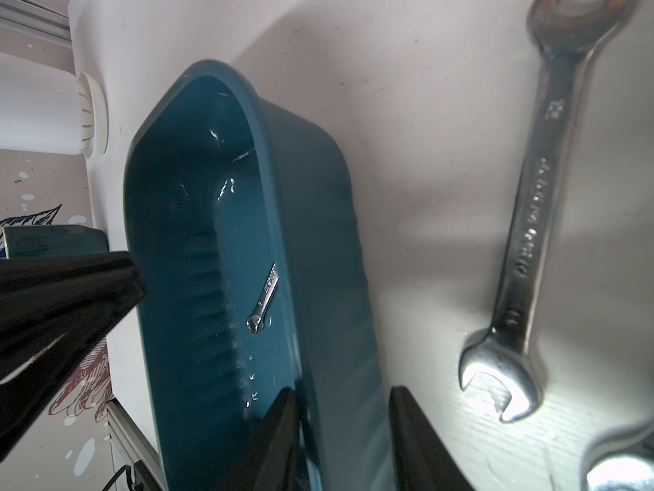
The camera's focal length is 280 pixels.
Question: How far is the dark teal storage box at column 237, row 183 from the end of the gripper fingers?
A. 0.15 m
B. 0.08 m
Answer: A.

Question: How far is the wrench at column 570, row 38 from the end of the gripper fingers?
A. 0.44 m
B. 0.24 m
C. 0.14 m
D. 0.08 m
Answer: C.

